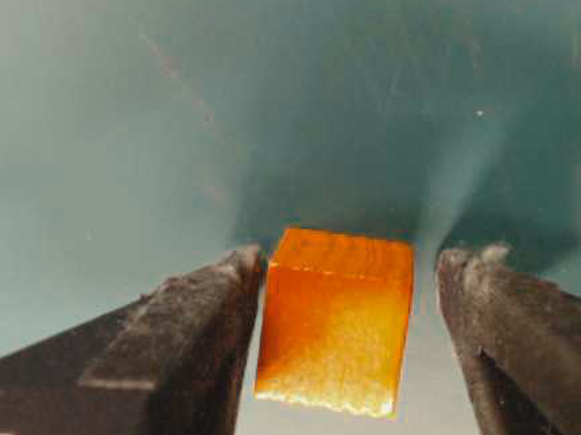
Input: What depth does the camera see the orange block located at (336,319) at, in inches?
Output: ~5.8 in
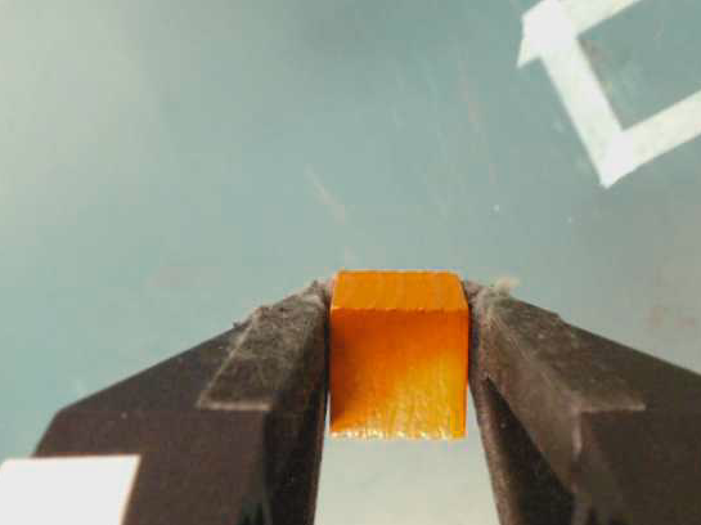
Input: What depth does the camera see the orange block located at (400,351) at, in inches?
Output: ~5.2 in
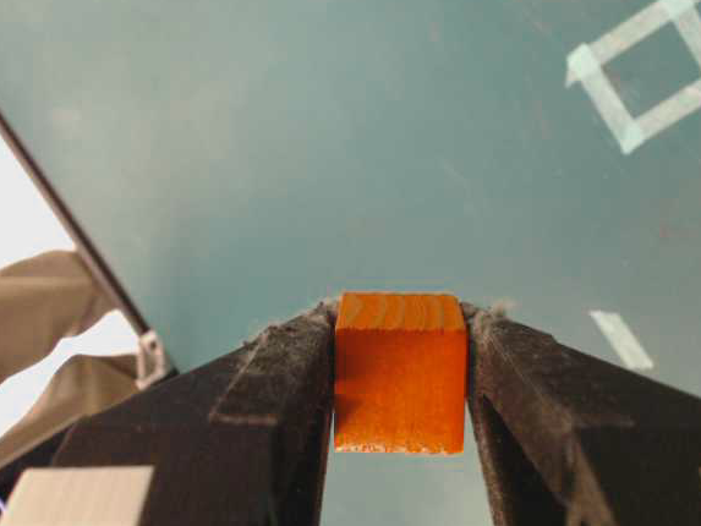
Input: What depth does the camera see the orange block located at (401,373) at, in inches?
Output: ~5.2 in
